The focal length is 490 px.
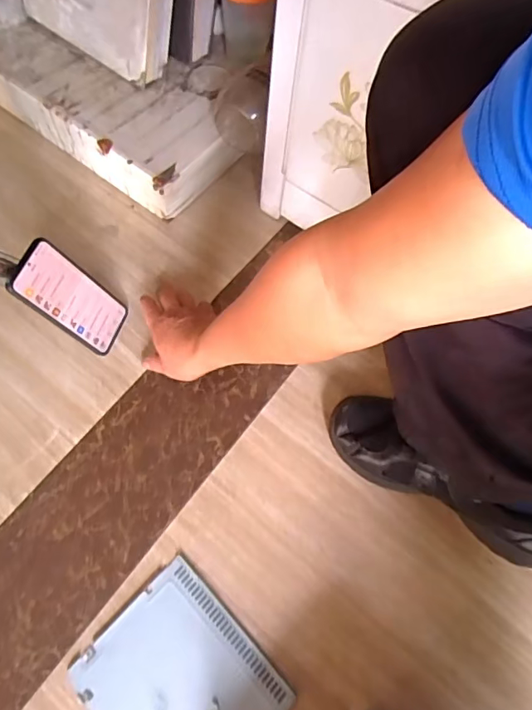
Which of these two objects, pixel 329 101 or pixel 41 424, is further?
pixel 41 424

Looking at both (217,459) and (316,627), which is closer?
(316,627)

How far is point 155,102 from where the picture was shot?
28.25 inches

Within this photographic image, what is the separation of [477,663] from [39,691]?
1.476ft

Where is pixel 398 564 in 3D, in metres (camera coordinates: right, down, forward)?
(0.142, 0.227, 0.582)

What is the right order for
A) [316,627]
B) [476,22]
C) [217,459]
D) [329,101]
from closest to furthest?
[476,22], [329,101], [316,627], [217,459]

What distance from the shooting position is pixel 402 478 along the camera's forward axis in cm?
56.7

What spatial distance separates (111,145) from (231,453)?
470 mm

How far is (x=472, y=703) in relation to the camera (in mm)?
544

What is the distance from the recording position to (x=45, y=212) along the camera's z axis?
0.729m

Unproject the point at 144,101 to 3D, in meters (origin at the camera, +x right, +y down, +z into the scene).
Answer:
(-0.194, -0.403, 0.716)

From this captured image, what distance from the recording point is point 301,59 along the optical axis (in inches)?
18.68

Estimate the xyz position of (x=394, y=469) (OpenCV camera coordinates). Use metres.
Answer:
(0.138, 0.122, 0.567)

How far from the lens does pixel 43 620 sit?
541 mm

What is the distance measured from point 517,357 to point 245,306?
20.7cm

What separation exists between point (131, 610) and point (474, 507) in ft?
1.227

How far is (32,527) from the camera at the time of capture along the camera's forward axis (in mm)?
570

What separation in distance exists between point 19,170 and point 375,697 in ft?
2.846

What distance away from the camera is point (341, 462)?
24.42 inches

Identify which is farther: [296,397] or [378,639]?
[296,397]

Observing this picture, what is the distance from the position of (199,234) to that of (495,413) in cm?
48.1

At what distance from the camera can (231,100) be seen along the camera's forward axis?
624mm

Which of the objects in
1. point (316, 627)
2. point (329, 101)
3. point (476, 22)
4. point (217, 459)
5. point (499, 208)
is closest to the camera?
point (499, 208)
